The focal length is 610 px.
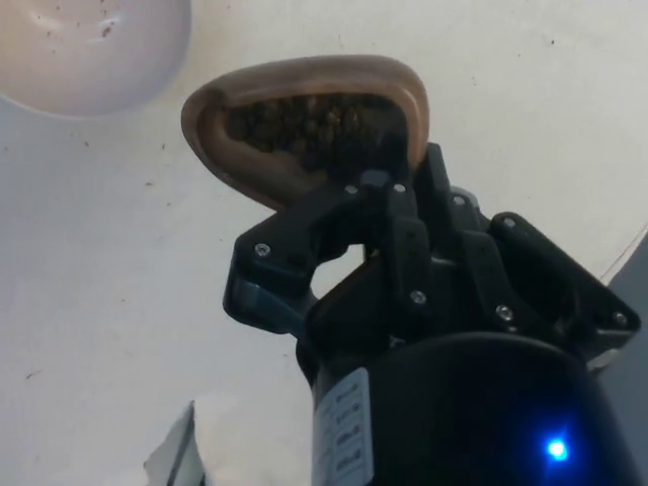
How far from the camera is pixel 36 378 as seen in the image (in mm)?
540

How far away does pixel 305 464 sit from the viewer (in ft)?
2.537

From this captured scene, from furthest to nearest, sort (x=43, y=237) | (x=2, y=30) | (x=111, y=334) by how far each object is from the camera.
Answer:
(x=111, y=334) > (x=43, y=237) > (x=2, y=30)

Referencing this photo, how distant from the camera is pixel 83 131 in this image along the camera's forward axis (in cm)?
40.5

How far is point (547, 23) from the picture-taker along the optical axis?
45.4 centimetres

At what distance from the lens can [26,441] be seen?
59.0 centimetres

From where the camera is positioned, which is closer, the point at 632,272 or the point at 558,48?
the point at 558,48

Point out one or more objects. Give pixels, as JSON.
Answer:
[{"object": "beans", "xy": [304, 120]}]

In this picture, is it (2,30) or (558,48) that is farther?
(558,48)

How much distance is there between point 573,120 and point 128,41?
0.364 metres

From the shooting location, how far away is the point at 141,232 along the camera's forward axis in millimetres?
470

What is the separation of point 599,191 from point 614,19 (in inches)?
7.05

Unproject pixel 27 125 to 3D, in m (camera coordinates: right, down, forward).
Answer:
(-0.188, -0.081, 0.391)

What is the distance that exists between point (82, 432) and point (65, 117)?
0.380 m

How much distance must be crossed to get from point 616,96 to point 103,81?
16.00 inches

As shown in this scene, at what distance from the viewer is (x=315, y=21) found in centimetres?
40.2

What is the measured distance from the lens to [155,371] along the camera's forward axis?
579mm

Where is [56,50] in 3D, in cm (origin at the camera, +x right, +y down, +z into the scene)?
(-15.5, -11.7, 35.6)
